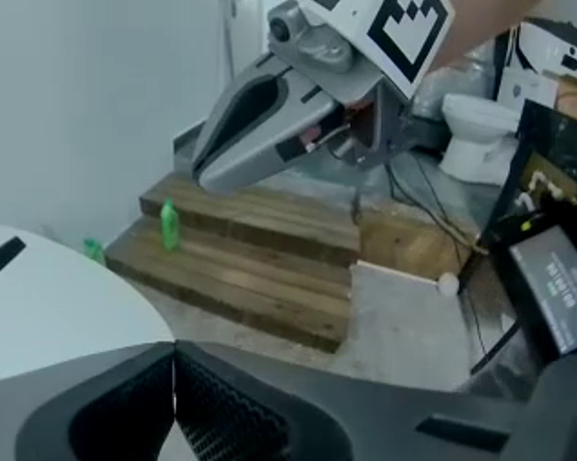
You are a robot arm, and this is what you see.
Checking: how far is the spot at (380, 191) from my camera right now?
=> roughly 141.0 cm
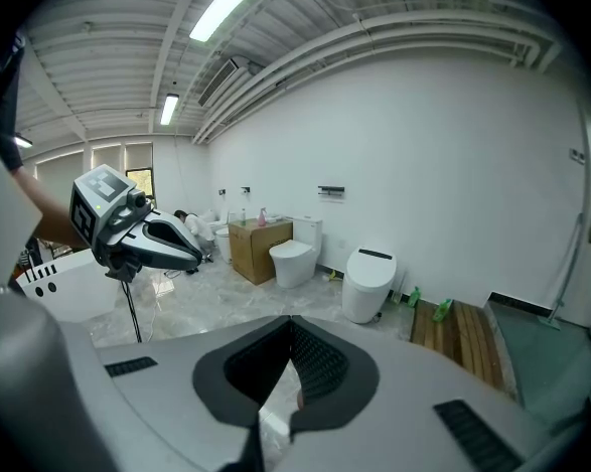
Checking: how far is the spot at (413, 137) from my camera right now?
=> roughly 105.1 cm
